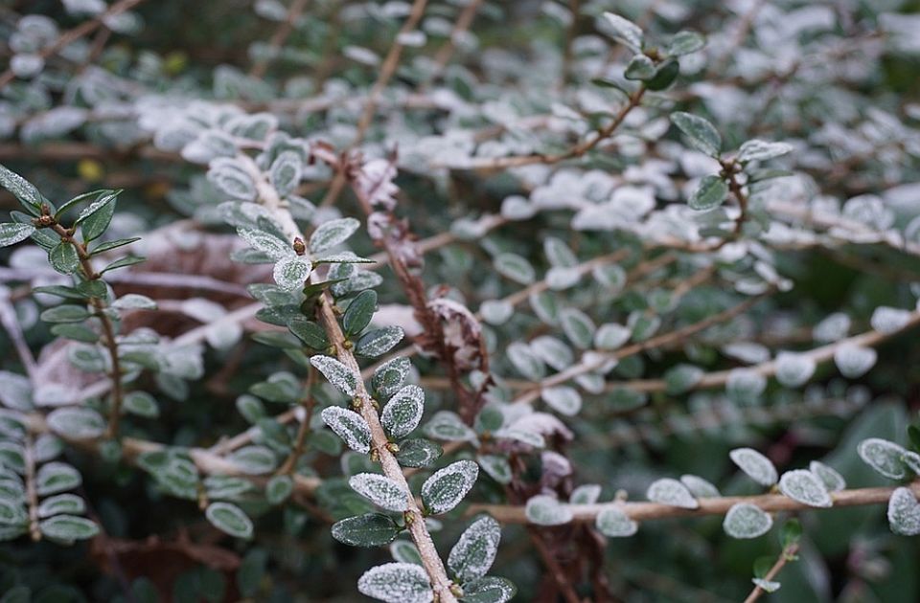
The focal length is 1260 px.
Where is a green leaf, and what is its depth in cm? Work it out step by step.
Pixel: (366, 530)
Edge pixels: (333, 531), (399, 528)
Size in the image = √((399 - 333)² + (531 - 528)²) = 66 px
Real size ≈ 1.2 cm
Depth = focal length × real size / size in the image = 1260 × 1.2 / 66 = 22.9 cm
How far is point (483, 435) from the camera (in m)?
0.280
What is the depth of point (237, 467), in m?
0.298
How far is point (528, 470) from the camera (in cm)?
29.7
